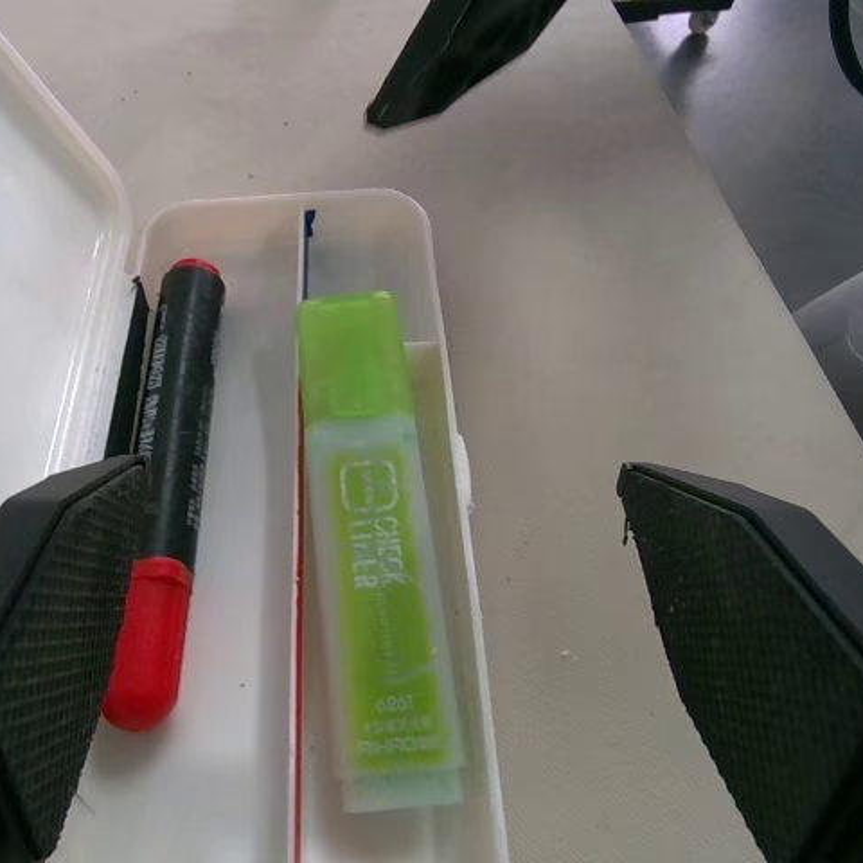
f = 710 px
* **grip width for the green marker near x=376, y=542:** 2.5 centimeters
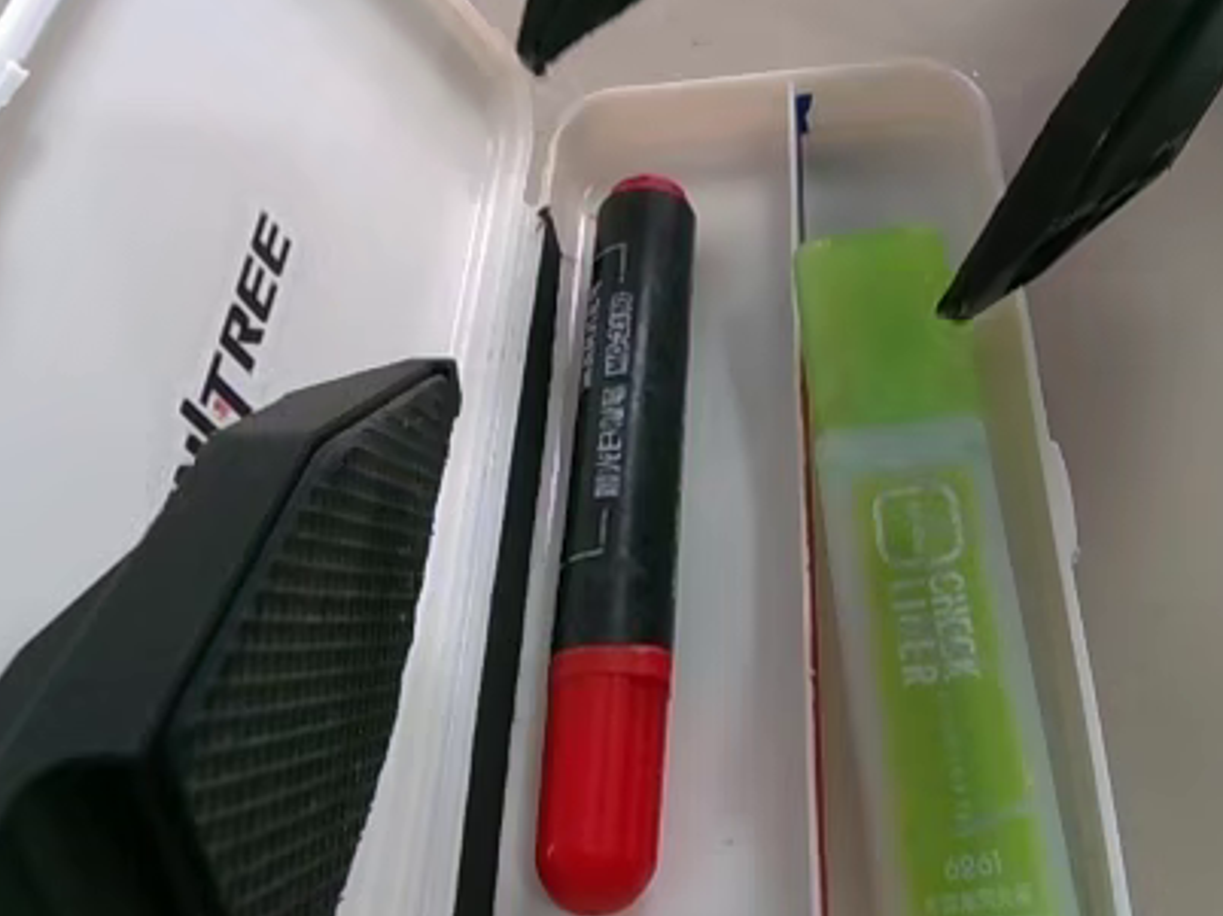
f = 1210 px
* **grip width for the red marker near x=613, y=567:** 1.7 centimeters
